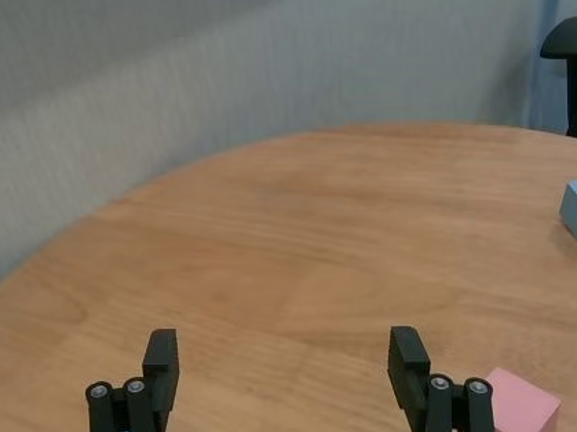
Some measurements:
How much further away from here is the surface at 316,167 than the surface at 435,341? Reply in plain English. 19.1 cm farther.
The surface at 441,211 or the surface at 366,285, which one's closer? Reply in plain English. Looks like the surface at 366,285.
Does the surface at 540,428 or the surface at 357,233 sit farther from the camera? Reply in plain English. The surface at 357,233 is the farther one.
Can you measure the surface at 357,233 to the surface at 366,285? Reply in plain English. About 6.0 cm.
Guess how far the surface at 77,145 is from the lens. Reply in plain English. 48.4 cm from the camera.
